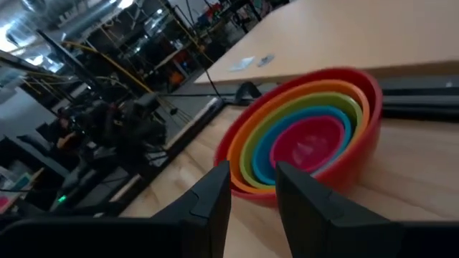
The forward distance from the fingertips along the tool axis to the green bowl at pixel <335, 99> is 0.246 meters.
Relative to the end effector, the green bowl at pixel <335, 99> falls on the right.
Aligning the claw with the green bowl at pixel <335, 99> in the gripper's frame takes 0.146 meters right and 0.024 meters down.
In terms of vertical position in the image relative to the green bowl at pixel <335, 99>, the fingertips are further down.
